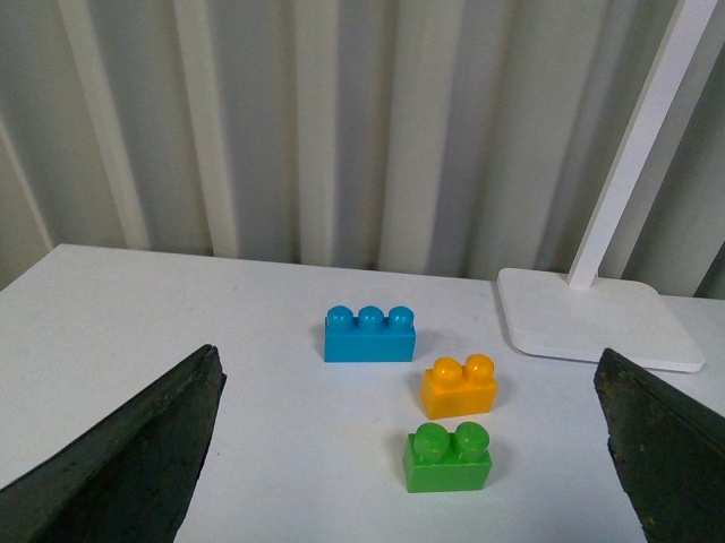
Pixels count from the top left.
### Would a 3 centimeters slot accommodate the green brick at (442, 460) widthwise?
no

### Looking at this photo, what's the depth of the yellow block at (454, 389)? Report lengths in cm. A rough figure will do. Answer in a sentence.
The z-distance from the camera to the yellow block at (454, 389) is 42 centimeters.

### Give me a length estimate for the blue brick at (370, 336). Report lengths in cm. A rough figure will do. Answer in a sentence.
The real-world length of the blue brick at (370, 336) comes to approximately 9 centimeters.

